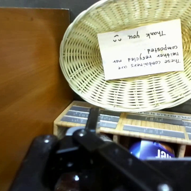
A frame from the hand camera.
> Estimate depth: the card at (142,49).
around 29.9 centimetres
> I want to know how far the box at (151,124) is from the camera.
around 29.2 centimetres
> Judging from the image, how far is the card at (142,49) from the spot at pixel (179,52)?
around 5.7 centimetres
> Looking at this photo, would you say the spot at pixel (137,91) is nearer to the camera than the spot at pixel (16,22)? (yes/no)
no
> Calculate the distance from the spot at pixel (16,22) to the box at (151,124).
around 22.0 centimetres
